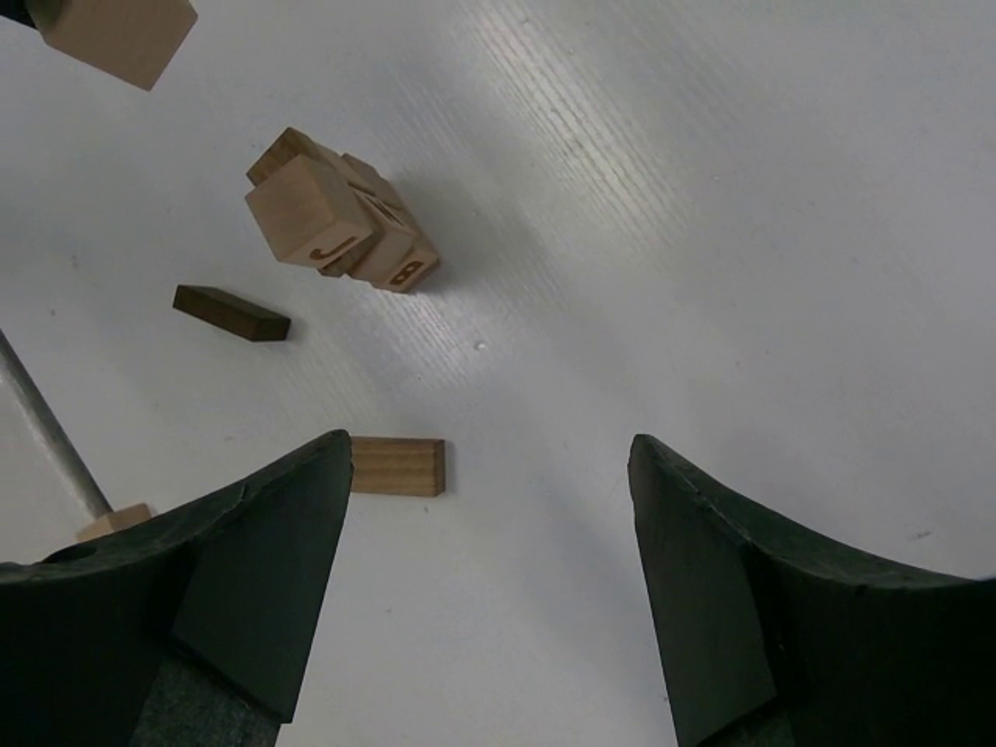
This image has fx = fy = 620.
Sorting the image centre and the dark brown block at (215, 307) by x descending, which comes first, the centre or the object?
the centre
If a photographer sorted just the tan cube at (313, 221) and the dark brown block at (215, 307) into near and far layers, would the dark brown block at (215, 307) go in the foreground or the background?
the background
